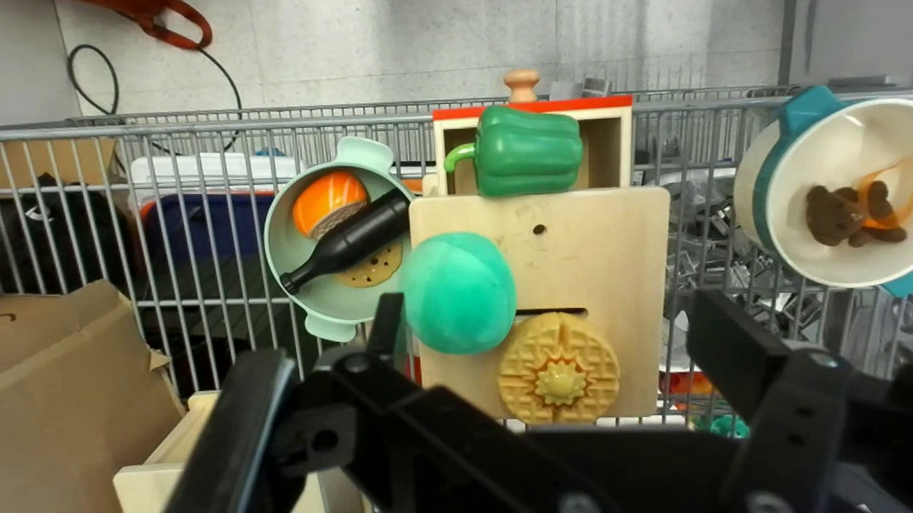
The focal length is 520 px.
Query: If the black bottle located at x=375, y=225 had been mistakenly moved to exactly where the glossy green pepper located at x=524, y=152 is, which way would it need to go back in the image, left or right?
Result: left
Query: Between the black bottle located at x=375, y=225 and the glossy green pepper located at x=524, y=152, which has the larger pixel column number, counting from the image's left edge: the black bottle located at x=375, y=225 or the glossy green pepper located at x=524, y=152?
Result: the glossy green pepper
